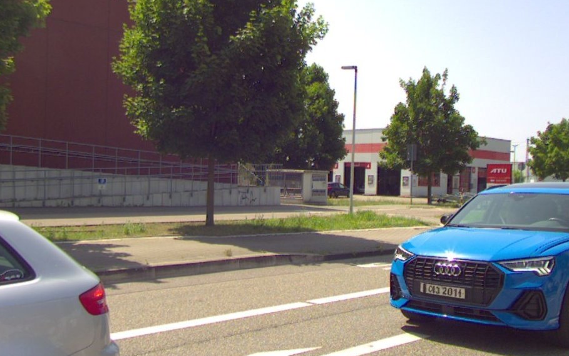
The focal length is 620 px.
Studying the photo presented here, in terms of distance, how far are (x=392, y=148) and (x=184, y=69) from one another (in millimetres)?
27812

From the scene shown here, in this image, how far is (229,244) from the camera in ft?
44.6

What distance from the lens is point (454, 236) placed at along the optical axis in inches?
268

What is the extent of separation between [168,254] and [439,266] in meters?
6.27

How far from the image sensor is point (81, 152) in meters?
27.0

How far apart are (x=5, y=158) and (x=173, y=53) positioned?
483 inches

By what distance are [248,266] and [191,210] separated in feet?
40.8

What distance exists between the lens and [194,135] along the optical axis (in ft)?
53.1

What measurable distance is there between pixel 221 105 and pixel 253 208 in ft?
36.2

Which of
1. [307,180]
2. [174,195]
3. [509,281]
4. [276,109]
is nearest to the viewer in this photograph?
[509,281]

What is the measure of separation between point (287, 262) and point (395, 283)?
19.7 feet

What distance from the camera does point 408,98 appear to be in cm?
4180

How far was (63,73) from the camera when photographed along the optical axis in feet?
86.1

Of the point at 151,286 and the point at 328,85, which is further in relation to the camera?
the point at 328,85

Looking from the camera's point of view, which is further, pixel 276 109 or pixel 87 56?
pixel 87 56

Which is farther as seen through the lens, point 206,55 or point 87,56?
point 87,56

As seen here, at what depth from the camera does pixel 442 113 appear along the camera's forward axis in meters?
39.3

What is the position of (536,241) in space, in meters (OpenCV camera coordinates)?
(2.42, 0.60, 6.33)

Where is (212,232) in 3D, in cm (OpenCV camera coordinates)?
(-193, 138, 1633)

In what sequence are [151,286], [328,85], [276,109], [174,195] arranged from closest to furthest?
[151,286] → [276,109] → [174,195] → [328,85]

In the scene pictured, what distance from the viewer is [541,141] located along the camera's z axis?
193 ft

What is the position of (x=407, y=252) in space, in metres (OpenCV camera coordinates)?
(1.32, 0.78, 6.95)

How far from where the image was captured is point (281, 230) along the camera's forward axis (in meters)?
17.8
